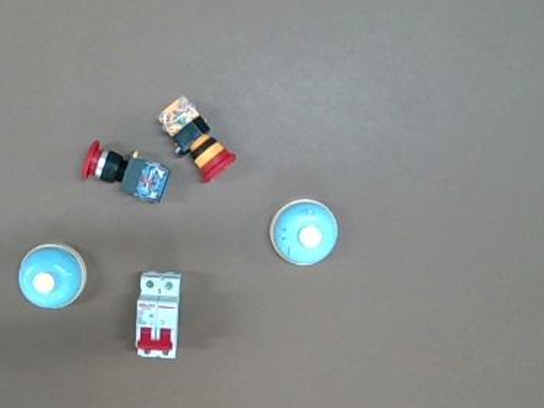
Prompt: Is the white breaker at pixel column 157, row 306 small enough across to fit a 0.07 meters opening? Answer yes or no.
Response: Yes

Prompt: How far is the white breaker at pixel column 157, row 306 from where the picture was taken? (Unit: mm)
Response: 503

